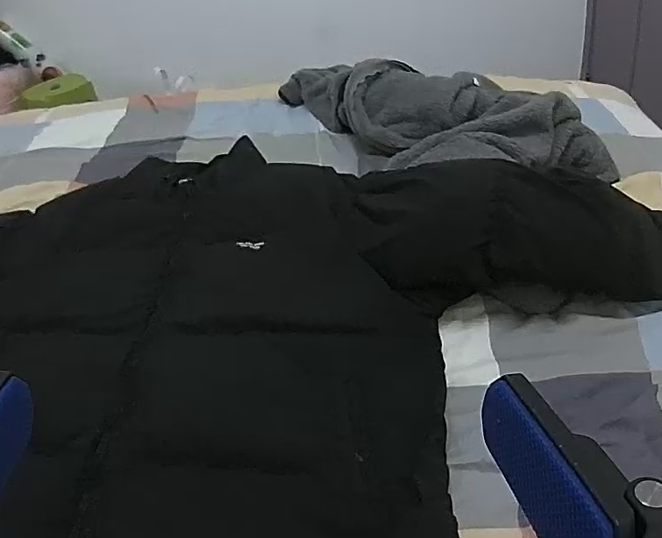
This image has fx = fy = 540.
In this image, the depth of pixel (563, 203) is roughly 52.1 cm.
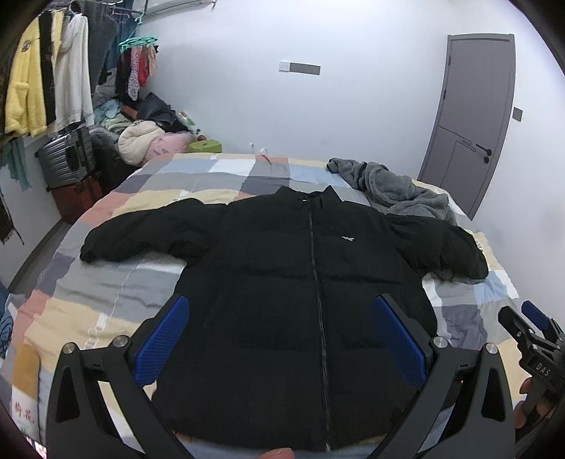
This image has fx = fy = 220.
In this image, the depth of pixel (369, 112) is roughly 161.0 cm.
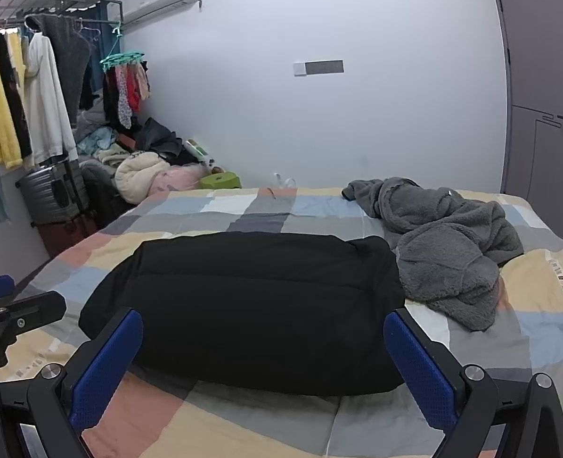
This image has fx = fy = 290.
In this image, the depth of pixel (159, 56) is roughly 186.0 cm.
